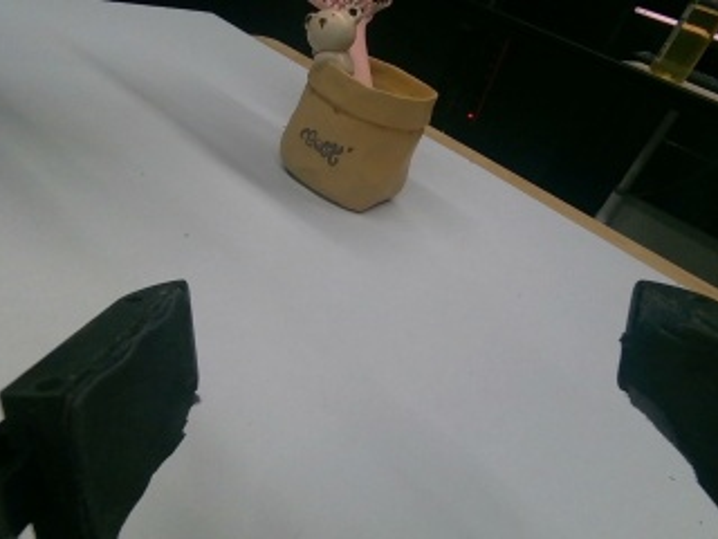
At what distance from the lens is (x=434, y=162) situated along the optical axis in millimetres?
425

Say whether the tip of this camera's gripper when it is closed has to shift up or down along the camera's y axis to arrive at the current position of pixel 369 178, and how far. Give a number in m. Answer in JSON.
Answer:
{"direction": "up", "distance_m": 0.062}

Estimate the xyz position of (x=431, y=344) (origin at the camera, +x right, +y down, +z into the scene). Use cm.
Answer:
(3.4, 3.5, 22.7)

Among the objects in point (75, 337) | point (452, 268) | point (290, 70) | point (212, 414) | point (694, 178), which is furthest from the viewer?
point (694, 178)

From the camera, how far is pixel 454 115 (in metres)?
1.90

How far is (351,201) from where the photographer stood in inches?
11.93

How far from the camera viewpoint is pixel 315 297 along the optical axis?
230 millimetres

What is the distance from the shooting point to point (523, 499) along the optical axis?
17.3 cm

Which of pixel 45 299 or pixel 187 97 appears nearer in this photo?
pixel 45 299

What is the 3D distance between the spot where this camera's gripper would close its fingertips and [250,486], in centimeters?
8.3

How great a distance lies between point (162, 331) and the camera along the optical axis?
7.8cm

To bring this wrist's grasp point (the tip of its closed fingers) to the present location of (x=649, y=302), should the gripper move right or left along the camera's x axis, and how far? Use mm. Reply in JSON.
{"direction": "right", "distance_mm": 38}

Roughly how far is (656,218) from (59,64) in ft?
5.41

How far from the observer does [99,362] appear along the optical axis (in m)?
0.06

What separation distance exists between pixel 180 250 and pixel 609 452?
0.21 meters

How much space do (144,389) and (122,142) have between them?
10.47 inches

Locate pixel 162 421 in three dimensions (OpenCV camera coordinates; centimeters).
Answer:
(-3.1, 2.4, 7.7)

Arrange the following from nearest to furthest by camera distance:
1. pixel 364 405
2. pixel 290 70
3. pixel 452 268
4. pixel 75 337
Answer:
pixel 75 337
pixel 364 405
pixel 452 268
pixel 290 70

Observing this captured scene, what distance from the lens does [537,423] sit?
0.676 ft

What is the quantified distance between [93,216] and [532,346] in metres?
0.23

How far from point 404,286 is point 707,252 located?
1604 mm

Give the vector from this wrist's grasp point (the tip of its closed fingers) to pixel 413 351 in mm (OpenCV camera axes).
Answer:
(14, 30, 107)

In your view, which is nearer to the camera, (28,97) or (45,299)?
(45,299)

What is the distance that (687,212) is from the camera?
150.8cm

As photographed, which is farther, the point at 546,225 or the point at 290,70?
the point at 290,70

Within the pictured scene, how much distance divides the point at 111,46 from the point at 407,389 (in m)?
0.40

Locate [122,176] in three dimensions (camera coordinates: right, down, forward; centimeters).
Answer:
(-12.8, -5.0, 26.5)
